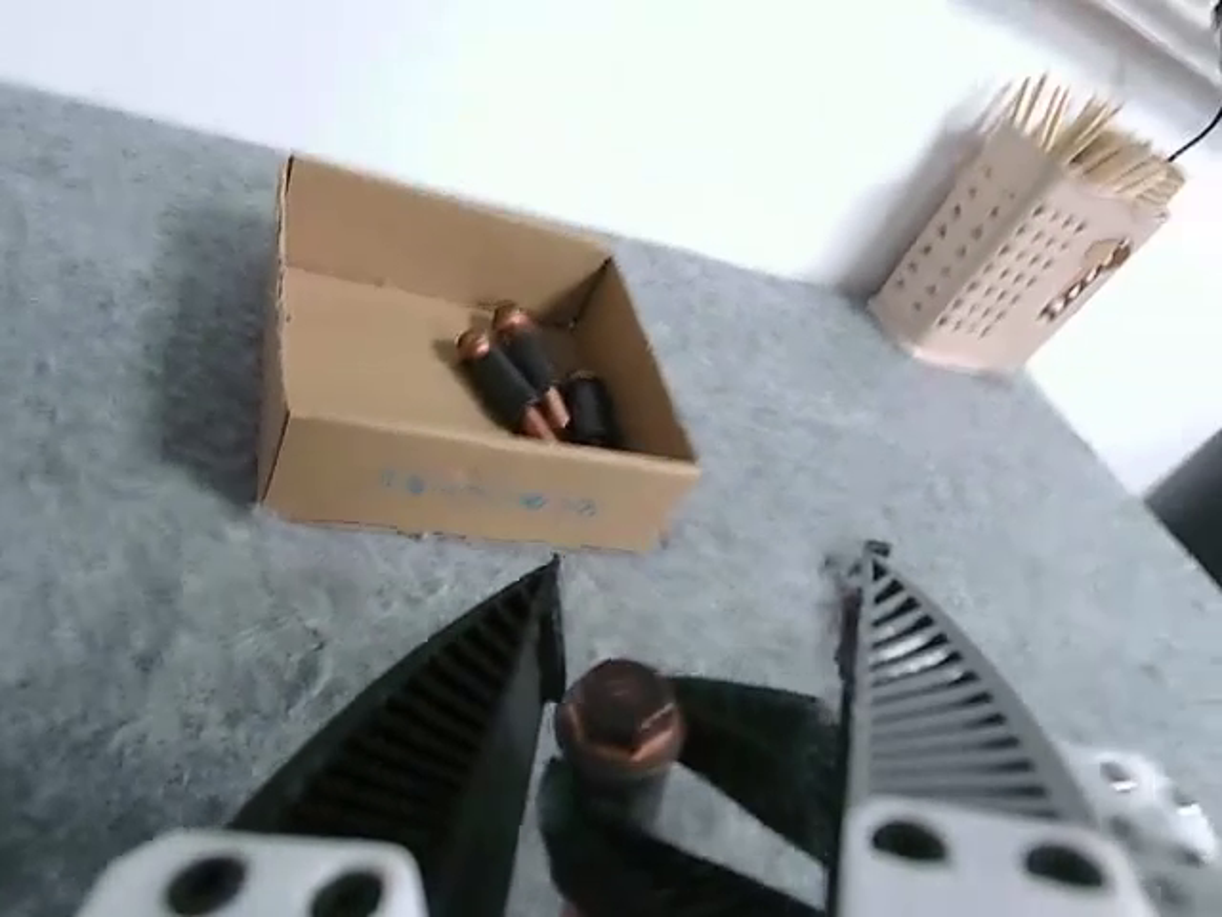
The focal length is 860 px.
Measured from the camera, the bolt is 5.4 in away.
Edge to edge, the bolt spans 0.8 in.
